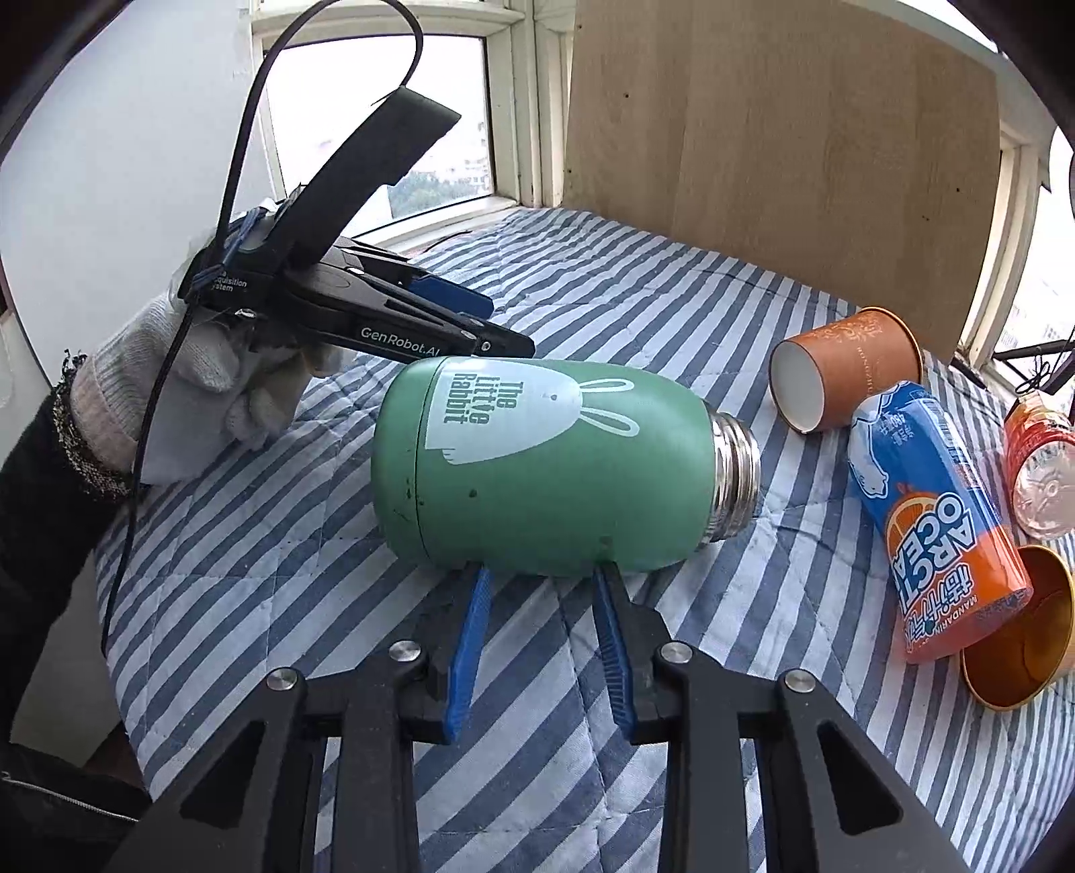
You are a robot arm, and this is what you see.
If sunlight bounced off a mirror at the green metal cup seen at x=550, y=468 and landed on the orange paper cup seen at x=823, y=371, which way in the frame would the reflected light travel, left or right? Right.
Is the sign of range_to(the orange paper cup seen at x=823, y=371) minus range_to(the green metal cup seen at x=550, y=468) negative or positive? Positive.
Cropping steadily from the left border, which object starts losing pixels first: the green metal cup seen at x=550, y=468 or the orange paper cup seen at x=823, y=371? The green metal cup.
